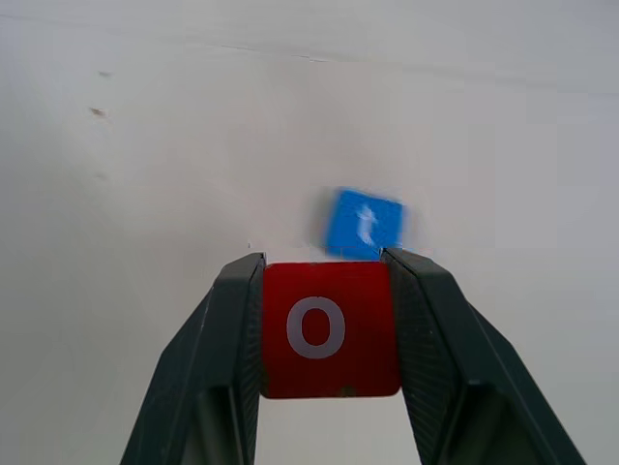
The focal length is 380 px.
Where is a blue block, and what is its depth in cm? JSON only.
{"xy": [366, 222], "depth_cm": 19.4}
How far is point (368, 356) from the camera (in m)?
0.086
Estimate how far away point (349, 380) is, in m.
0.085
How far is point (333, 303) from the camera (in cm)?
8.9
